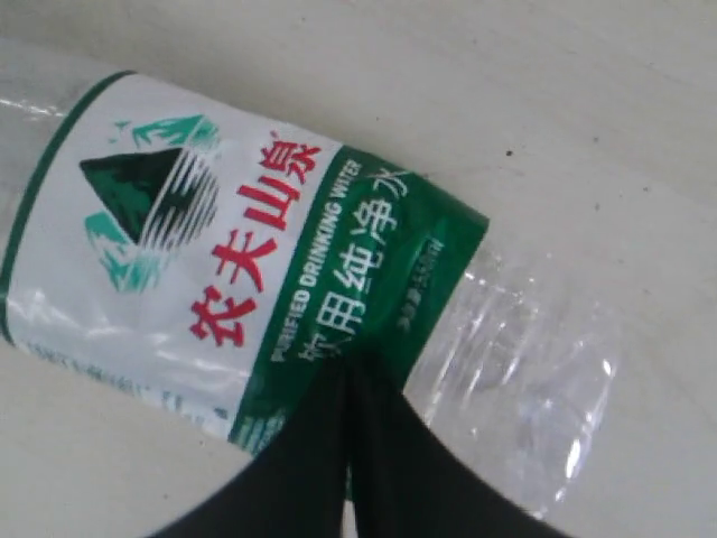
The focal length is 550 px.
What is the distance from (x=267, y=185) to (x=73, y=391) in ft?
0.377

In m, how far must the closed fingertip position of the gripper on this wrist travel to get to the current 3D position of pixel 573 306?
0.069

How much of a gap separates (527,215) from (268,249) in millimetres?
75

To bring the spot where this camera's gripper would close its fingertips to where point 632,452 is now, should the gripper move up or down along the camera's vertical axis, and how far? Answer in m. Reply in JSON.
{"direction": "down", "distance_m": 0.026}

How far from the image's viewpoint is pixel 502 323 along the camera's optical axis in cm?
15.5

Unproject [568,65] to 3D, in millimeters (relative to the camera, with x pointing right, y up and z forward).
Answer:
(54, 46, 141)

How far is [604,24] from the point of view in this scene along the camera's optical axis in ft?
0.455

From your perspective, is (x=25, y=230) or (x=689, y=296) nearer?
(x=25, y=230)

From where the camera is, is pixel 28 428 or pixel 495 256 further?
pixel 28 428

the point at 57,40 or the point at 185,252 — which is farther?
the point at 57,40

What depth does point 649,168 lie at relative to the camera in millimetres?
143

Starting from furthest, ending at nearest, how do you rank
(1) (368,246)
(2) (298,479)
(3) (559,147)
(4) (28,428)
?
(4) (28,428) → (3) (559,147) → (1) (368,246) → (2) (298,479)

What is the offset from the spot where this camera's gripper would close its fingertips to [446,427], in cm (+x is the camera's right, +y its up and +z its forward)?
(2.7, -2.1, 4.3)

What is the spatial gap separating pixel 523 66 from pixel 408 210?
5.9 centimetres

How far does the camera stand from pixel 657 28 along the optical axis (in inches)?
5.41

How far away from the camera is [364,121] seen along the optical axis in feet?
0.493

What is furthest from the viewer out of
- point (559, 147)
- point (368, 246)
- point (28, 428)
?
point (28, 428)

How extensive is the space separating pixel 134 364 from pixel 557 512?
128 millimetres

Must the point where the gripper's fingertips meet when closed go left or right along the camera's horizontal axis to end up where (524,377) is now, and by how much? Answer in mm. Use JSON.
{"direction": "right", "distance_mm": 48}

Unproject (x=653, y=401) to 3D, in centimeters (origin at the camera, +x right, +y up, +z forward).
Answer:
(8.2, -4.3, 15.4)

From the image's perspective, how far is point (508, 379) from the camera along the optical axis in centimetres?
15.8

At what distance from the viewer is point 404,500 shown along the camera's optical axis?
67mm

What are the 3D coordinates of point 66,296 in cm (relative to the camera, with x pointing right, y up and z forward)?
(-5.9, -1.0, 11.3)

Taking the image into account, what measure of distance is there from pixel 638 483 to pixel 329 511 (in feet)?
0.430

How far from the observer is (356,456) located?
0.102 metres

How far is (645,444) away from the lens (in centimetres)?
15.6

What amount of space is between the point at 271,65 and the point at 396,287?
0.078 metres
